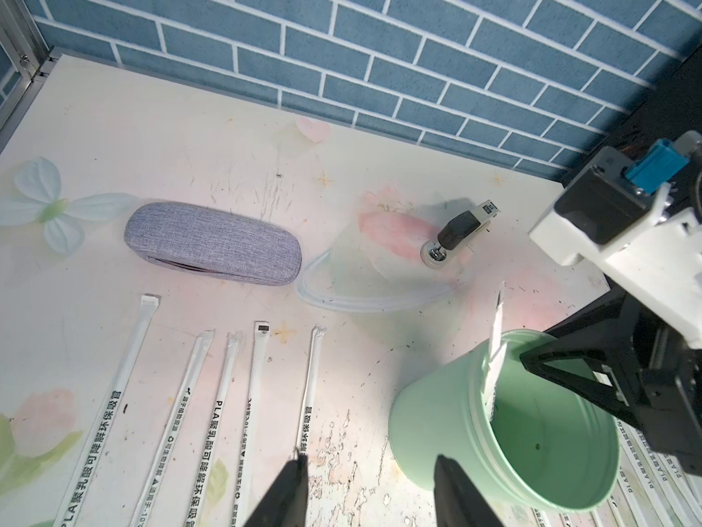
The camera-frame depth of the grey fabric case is 11.6in.
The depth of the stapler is 15.0in.
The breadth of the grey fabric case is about 2.5in.
